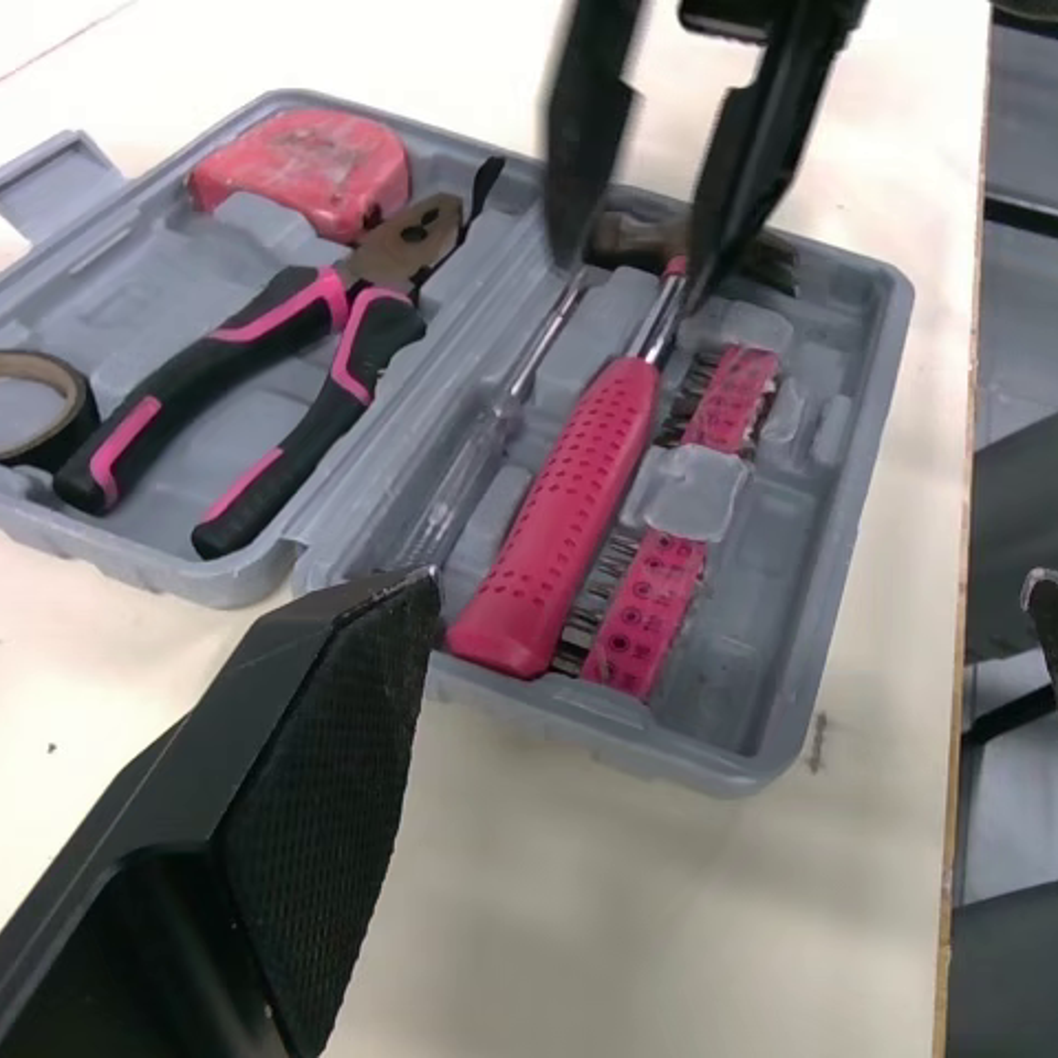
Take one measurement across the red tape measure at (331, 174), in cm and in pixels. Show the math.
True size ≈ 6.3 cm
Edge pixels: (220, 148), (409, 193)
Apparent size = √((409 - 220)² + (193 - 148)²) = 194 px
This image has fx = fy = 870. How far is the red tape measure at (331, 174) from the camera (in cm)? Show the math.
Distance = focal length × true size / apparent size = 870 × 6.3 / 194 = 28.3 cm
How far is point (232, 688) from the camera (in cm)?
6.7
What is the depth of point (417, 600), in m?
0.094
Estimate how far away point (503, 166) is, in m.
0.304
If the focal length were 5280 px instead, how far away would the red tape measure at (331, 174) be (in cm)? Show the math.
Distance = focal length × true size / apparent size = 5280 × 6.3 / 194 = 171.5 cm
